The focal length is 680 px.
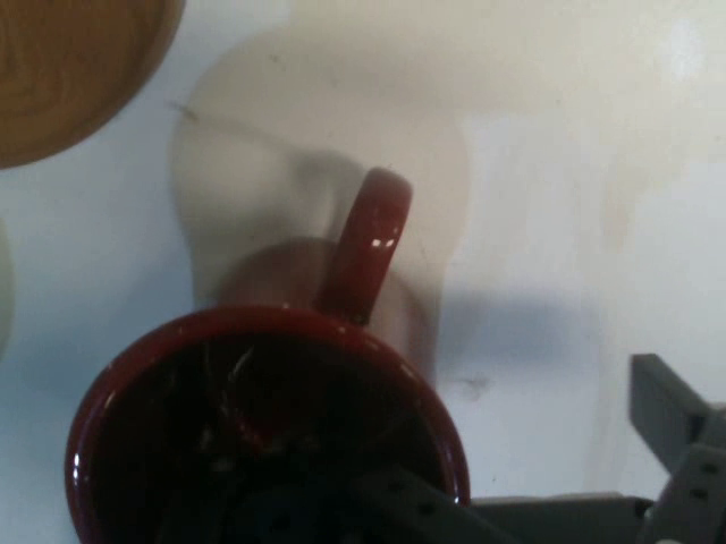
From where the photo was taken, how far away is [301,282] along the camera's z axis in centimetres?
23.6

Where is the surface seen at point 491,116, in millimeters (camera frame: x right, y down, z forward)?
(43, -52, 230)

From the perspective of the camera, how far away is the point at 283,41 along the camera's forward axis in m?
0.226

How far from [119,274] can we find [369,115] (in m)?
0.107

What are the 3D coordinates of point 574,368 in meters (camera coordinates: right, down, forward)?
(0.078, 0.036, 0.254)

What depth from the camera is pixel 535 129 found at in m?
0.231

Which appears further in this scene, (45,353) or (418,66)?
(45,353)

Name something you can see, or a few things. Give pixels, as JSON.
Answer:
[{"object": "mug", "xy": [262, 431]}]

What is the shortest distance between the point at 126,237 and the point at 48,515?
124mm

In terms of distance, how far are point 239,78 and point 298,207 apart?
0.047 m

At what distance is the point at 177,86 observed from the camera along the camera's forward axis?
231mm

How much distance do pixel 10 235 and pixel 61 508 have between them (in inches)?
4.45

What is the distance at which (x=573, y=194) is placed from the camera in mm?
237

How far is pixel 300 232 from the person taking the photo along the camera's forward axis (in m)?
0.244

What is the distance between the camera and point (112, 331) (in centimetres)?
25.7

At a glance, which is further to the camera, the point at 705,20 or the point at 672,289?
the point at 672,289

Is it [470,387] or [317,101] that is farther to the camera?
[470,387]

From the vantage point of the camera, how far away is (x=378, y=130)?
0.233 meters
